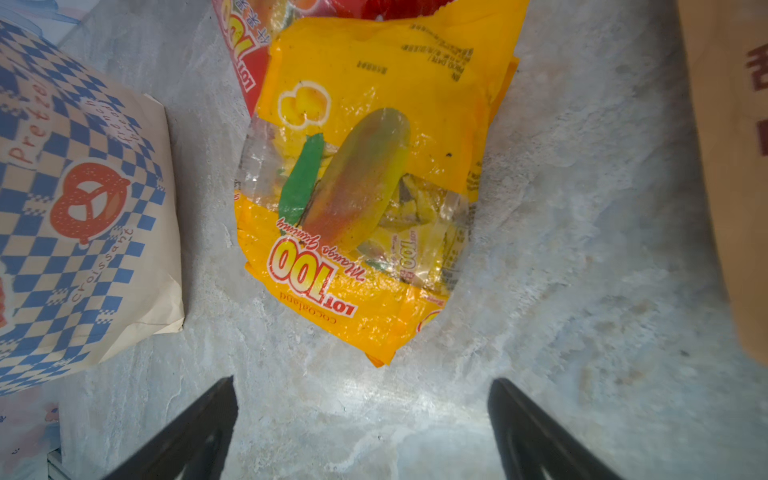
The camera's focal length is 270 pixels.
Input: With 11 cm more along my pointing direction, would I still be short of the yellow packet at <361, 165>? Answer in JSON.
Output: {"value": false}
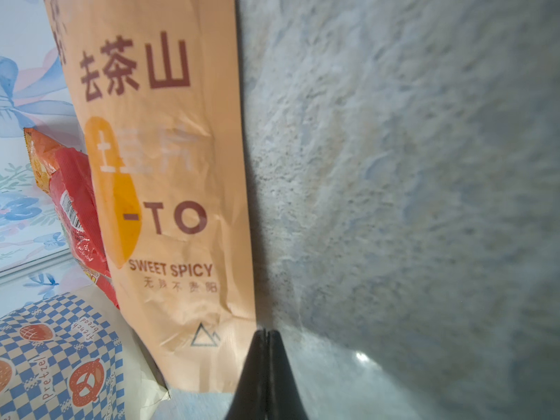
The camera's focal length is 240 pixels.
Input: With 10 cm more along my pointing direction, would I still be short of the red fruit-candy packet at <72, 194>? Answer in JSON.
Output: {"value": true}
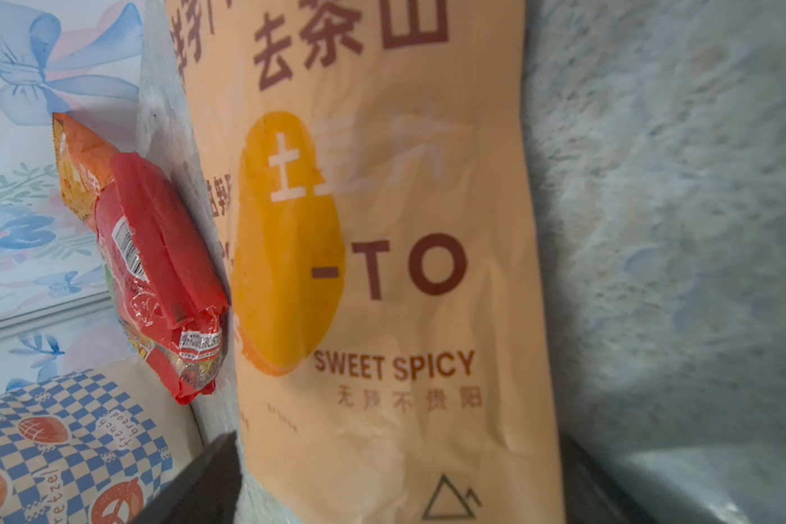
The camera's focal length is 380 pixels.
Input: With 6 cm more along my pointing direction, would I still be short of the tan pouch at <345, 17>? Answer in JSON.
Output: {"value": false}
